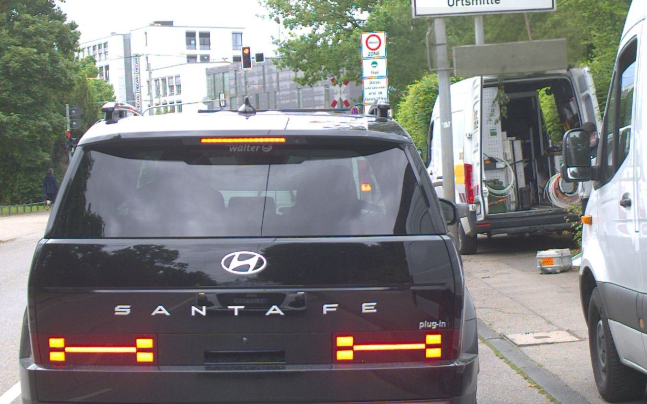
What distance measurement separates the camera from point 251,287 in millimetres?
5967

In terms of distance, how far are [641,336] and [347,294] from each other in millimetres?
3206

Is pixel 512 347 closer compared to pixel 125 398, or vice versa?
pixel 125 398

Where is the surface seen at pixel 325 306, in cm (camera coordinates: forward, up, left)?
(598, -38, -1)

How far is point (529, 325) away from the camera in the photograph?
14557 millimetres

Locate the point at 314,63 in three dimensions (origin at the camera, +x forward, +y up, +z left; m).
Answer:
(64.97, 5.48, 0.37)

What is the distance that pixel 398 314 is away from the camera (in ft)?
19.8

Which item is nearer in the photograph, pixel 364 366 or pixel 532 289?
pixel 364 366

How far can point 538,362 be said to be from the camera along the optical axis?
473 inches

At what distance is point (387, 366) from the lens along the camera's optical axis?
19.7ft

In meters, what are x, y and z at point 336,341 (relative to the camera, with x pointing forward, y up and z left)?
(6.04, -0.51, -0.05)

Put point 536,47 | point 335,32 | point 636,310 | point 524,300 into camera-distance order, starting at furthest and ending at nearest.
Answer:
1. point 335,32
2. point 536,47
3. point 524,300
4. point 636,310

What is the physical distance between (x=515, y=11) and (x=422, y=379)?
56.3 feet

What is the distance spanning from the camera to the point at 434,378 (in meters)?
6.05

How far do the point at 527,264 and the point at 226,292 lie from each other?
52.3 ft

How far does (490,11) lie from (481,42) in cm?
45

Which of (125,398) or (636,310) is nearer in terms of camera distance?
(125,398)

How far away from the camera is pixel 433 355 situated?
6.06m

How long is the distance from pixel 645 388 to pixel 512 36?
13843mm

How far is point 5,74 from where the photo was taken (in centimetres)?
5756

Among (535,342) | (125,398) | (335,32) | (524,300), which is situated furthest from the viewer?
(335,32)

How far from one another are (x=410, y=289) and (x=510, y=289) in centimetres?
1234

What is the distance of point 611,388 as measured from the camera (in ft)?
32.1
